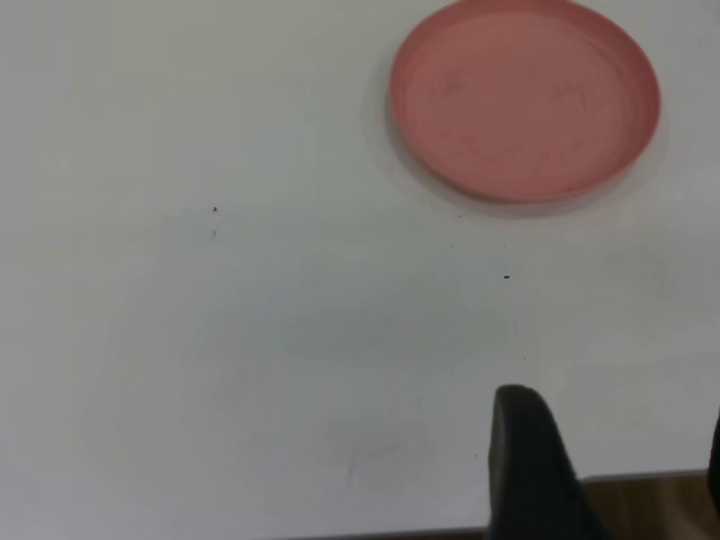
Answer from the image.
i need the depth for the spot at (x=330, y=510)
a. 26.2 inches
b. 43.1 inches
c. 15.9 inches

c

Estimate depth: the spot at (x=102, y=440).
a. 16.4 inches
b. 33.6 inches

a

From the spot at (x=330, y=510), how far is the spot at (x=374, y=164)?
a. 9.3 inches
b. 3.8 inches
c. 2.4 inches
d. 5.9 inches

a

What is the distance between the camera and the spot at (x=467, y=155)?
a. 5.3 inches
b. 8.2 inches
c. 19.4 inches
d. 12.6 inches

c

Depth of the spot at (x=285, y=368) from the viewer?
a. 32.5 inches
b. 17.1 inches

b

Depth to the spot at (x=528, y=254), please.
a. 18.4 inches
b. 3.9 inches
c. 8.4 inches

a

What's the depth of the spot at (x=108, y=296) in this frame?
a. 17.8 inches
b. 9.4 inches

a

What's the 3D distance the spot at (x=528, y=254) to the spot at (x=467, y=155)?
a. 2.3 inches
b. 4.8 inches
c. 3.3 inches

c

